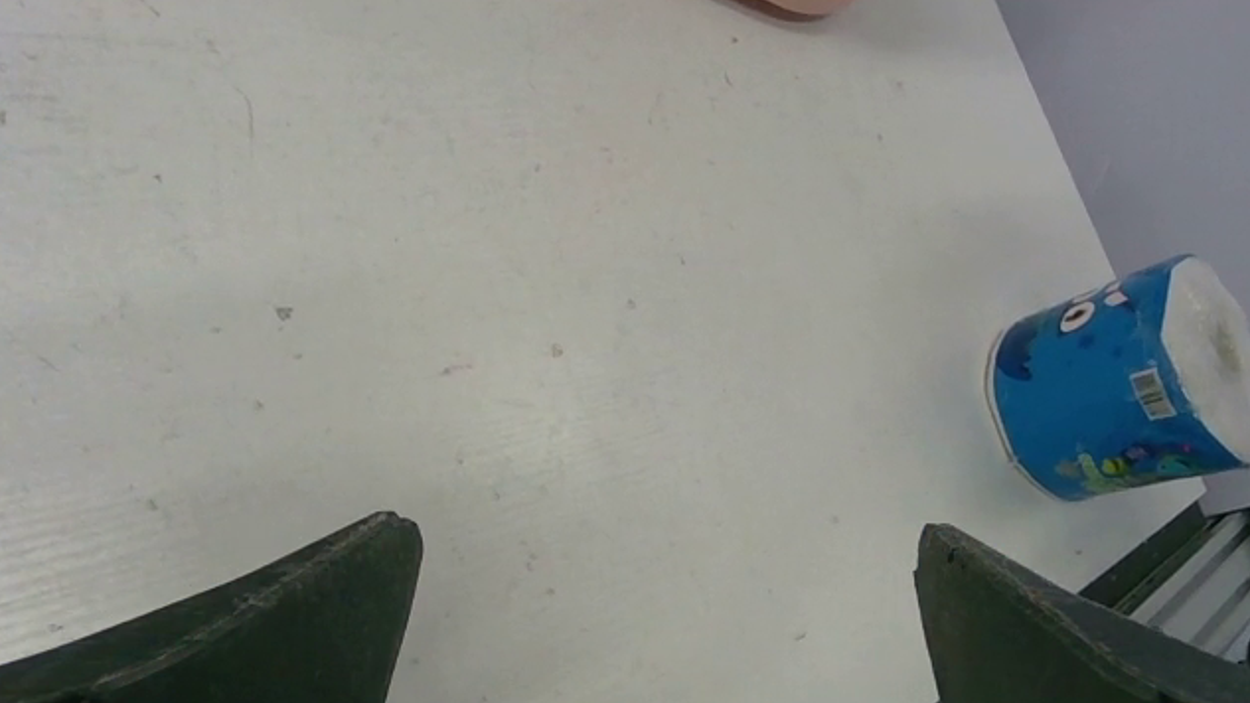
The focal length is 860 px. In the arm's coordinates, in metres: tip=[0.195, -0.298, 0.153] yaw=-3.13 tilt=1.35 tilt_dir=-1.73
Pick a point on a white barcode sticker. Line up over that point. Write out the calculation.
White barcode sticker: at (1148, 380)
Where the gripper would land: (392, 645)
Offset right in the image ≈ 0.306 m
Offset up in the image ≈ 0.146 m
Image right, in the arm's axes = (cos(yaw), sin(yaw)) = (cos(-3.13), sin(-3.13)) = (-1.000, -0.012)
Image up, in the arm's axes = (-sin(yaw), cos(yaw)) = (0.012, -1.000)
Move = offset right × image right + offset up × image up = 0.306 × (-1.000, -0.012) + 0.146 × (0.012, -1.000) = (-0.304, -0.150) m
New position = tip + move = (0.195, -0.298) + (-0.304, -0.150) = (-0.109, -0.448) m
Distance to move = √((-0.304)² + (-0.150)²) = 0.339 m
Lined up to begin with (within 0.02 m)? 0.339 ≥ 0.02, so no
